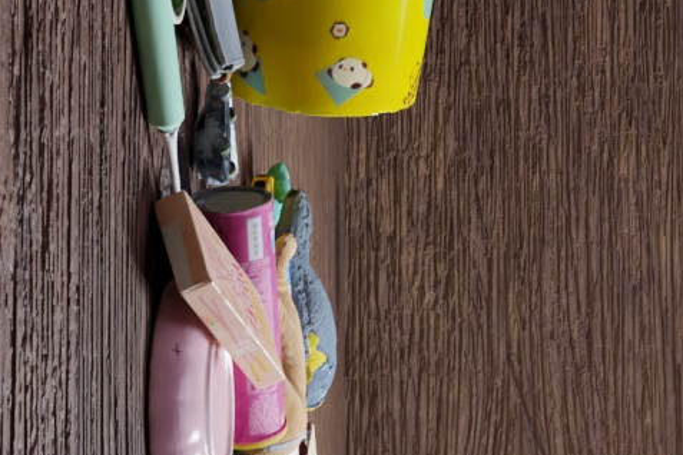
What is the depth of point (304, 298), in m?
1.435
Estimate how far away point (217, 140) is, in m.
1.071
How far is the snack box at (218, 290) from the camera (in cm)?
95.5
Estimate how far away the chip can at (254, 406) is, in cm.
108.7
